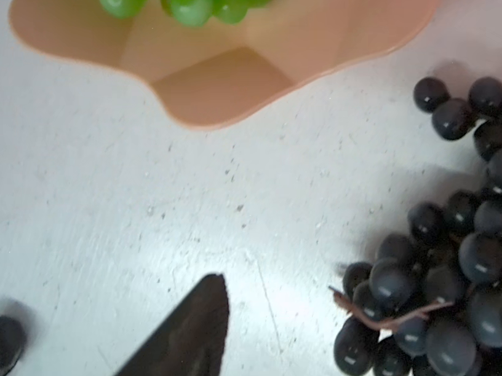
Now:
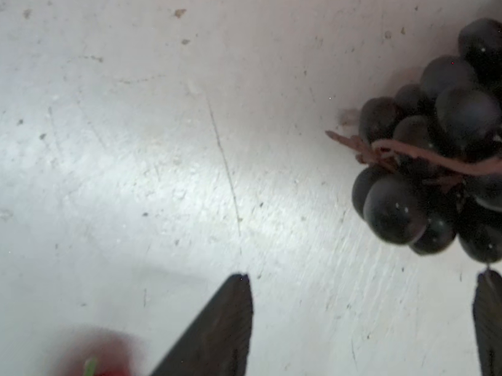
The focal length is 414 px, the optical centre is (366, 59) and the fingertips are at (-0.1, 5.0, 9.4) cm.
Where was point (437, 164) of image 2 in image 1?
[370, 319]
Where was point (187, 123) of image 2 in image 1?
[246, 280]
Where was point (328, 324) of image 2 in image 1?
out of view
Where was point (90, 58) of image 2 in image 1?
[193, 239]
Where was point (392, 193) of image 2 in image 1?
[348, 338]
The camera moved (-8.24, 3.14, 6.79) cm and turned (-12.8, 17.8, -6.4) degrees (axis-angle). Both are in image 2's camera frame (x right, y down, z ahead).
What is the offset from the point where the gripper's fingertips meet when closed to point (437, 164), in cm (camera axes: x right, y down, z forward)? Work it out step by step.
Same point in image 1: (370, 319)
Lens distortion: small
With the camera's turn undone = (370, 319) rotated by (12.8, -17.8, 6.4) degrees = (221, 206)
Disparity in x = 221 - 437 = -216 px
Pixels from centre = 221 - 366 = -145 px
Depth = (focal length * move right - pixels from centre * move ahead) / disparity = (414 * (-8.24) - (-145) * 6.79) / (-216) = (-3411.36 - (-984.55)) / (-216) = -2426.81 / (-216) = 11.2 cm
Right of the camera = (x - centre x) * depth / focal length = (437 - 366) * 11.2 / 414 = 1.9 cm
Down from the camera = (y - centre y) * depth / focal length = (164 - 59) * 11.2 / 414 = 2.8 cm
From the fingertips = (right, down, depth) - fingertips = (1.9, 2.8, 11.2) - (-0.1, 5.0, 9.4) = (2.0, -2.2, 1.8) cm
Is that point where the fingertips would close? no
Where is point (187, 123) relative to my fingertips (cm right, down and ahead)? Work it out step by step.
Same point in image 1: (246, 280)
Lens distortion: small
With the camera's turn undone = (246, 280) rotated by (12.8, -17.8, 6.4) degrees = (85, 174)
Disparity in x = 85 - 187 = -102 px
Pixels from centre = 85 - 366 = -281 px
Depth = (focal length * move right - pixels from centre * move ahead) / disparity = (414 * (-8.24) - (-281) * 6.79) / (-102) = (-3411.36 - (-1907.99)) / (-102) = -1503.37 / (-102) = 14.7 cm
Right of the camera ~ -6.3 cm
Down from the camera ~ 2.1 cm
From the fingertips = (right, down, depth) - fingertips = (-6.3, 2.1, 14.7) - (-0.1, 5.0, 9.4) = (-6.2, -2.9, 5.3) cm
Is that point where the fingertips would close? no
